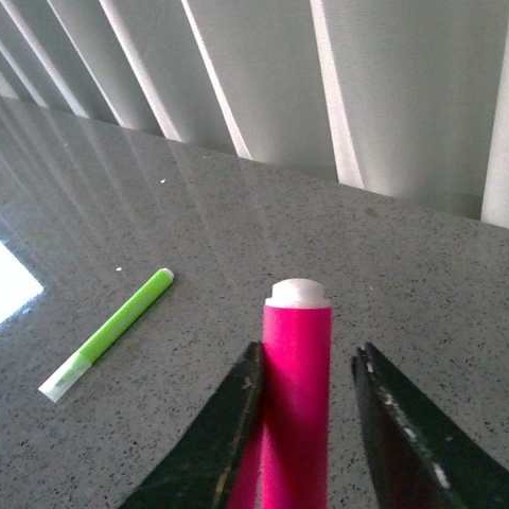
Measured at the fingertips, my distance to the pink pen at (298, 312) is 1.7 centimetres.
